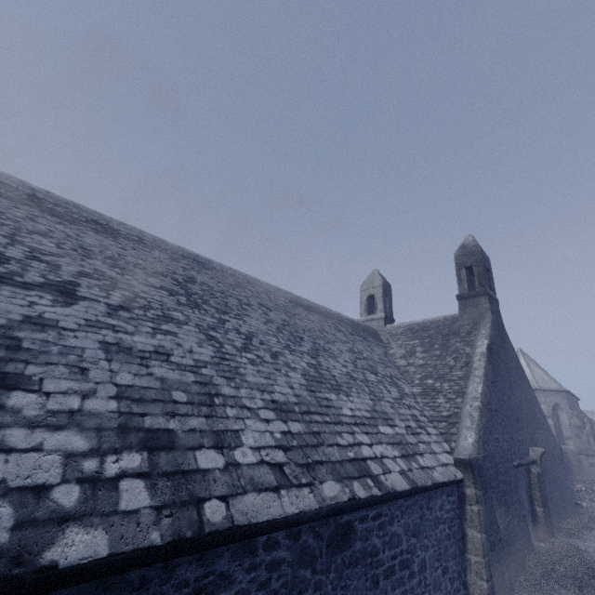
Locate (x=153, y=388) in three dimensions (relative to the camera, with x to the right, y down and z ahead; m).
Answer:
(-1.95, 1.23, 4.03)

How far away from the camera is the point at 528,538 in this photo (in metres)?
9.67

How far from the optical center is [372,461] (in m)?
5.46

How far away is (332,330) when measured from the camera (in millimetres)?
12023

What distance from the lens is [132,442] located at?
3.20 meters

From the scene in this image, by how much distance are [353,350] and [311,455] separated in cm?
671

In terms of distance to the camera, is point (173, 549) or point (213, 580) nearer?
point (173, 549)

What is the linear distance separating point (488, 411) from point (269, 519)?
8346mm

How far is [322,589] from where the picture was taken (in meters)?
3.82

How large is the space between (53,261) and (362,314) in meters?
16.0

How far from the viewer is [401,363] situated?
13.0 metres

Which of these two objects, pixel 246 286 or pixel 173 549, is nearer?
pixel 173 549

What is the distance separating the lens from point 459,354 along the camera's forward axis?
11711 mm

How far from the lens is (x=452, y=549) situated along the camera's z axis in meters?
6.36

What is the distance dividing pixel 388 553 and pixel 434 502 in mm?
1971

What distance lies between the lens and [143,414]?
3586mm

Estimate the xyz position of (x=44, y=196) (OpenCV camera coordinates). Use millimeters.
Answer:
(-6699, -2667, 7867)

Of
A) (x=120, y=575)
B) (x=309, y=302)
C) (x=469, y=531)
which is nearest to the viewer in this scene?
(x=120, y=575)

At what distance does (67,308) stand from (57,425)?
2.21 m

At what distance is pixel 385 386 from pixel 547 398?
2839 cm

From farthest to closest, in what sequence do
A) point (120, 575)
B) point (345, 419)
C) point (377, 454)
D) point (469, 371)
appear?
point (469, 371)
point (345, 419)
point (377, 454)
point (120, 575)

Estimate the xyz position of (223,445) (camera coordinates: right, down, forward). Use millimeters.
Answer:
(-957, 1921, 3854)

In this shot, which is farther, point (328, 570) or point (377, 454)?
point (377, 454)
